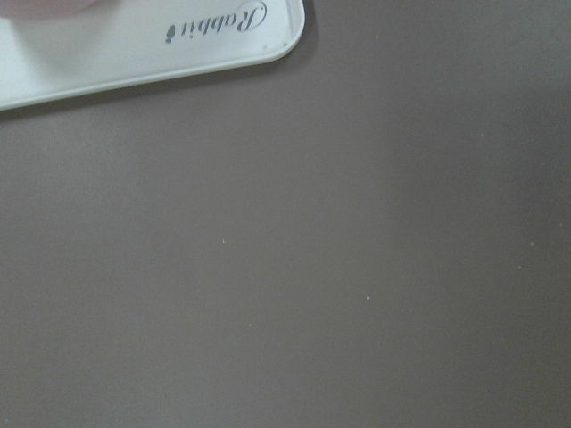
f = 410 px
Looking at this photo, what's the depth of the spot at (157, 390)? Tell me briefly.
That's 0.307 metres.

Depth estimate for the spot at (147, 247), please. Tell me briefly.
The depth is 0.316 metres.

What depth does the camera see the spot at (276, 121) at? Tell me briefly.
It's about 0.316 metres away.

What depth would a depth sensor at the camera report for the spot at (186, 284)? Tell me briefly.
It's about 0.311 metres away.

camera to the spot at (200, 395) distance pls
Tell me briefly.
It's roughly 0.304 metres from the lens.

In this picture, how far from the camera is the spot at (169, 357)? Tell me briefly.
Close to 0.307 metres.

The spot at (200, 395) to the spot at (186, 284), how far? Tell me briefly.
Roughly 0.081 metres in a straight line.

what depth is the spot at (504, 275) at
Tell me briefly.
Depth: 0.296 metres.

